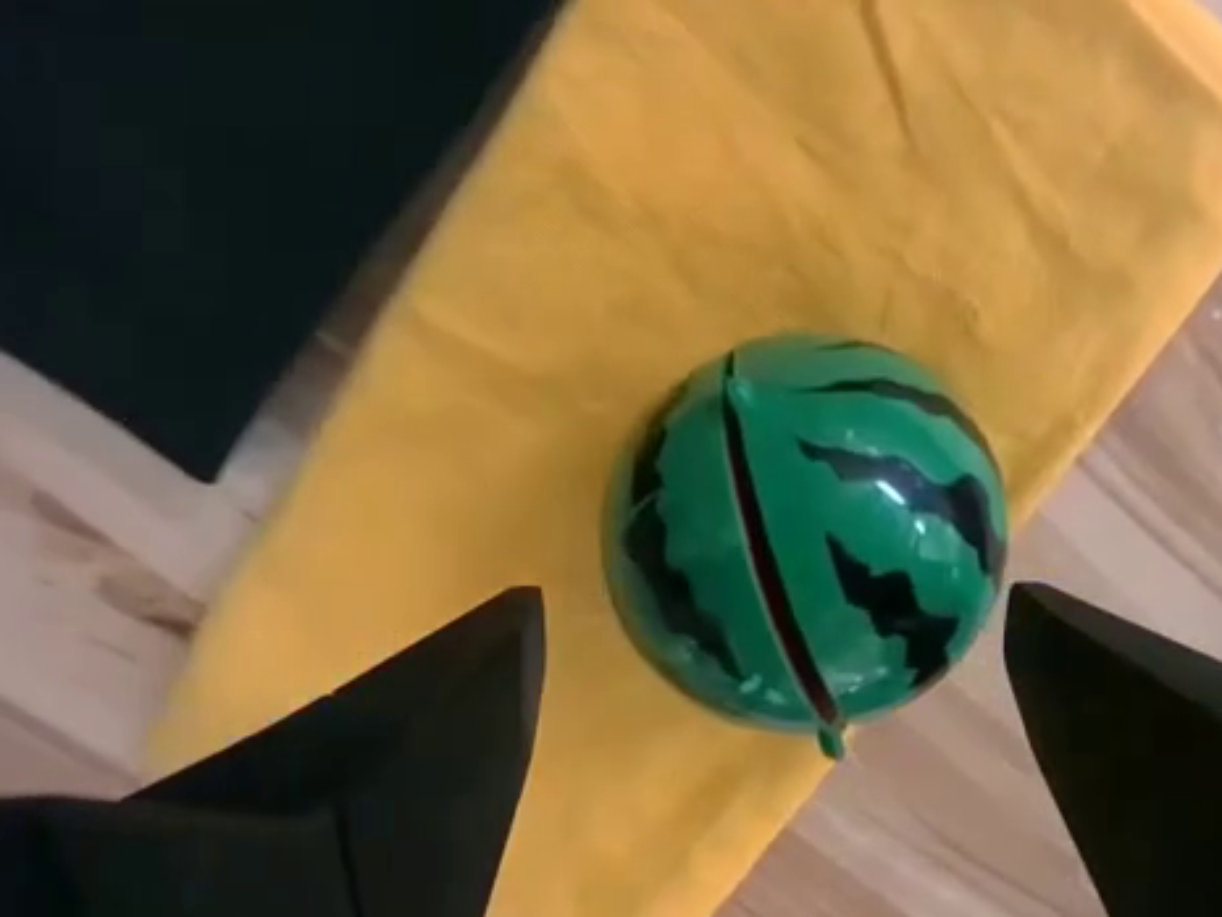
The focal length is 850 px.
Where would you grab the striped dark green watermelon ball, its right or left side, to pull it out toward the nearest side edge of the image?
right
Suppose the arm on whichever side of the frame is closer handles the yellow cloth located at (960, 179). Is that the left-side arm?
no
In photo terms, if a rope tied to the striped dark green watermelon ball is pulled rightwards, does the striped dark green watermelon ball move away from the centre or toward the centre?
away from the centre
